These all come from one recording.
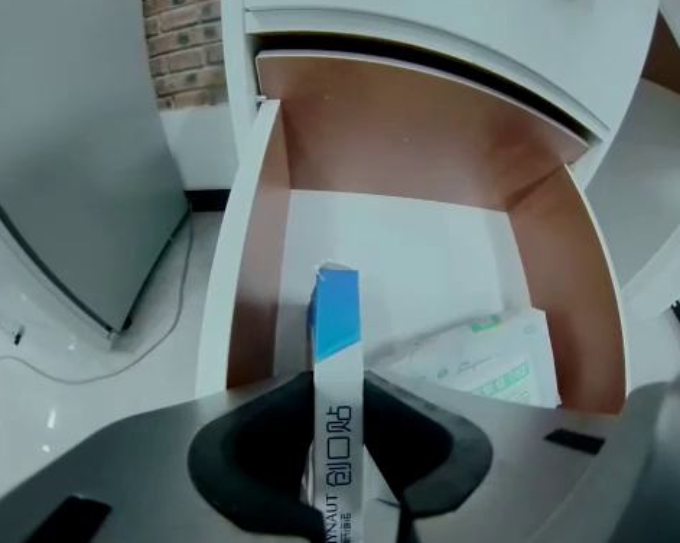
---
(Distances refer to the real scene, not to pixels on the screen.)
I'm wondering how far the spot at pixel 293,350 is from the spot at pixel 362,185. ~18.6 centimetres
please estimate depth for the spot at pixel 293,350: ~18.7 centimetres
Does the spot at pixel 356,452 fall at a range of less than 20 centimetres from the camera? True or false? true
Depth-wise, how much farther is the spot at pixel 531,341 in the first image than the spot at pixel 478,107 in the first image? ~2.1 centimetres
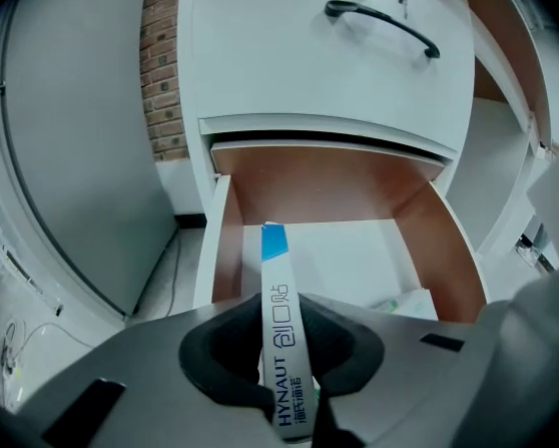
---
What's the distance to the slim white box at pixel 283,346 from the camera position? ~7.4 centimetres
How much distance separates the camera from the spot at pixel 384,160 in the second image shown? ~14.6 centimetres
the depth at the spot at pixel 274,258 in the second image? ~11.2 centimetres
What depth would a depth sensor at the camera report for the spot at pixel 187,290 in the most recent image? ~51.8 centimetres
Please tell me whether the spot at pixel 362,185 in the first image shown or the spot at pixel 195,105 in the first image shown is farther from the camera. the spot at pixel 195,105 in the first image shown
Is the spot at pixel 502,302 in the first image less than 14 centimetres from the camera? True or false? false
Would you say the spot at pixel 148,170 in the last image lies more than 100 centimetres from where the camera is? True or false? false
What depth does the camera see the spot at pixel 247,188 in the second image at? ~18.0 centimetres
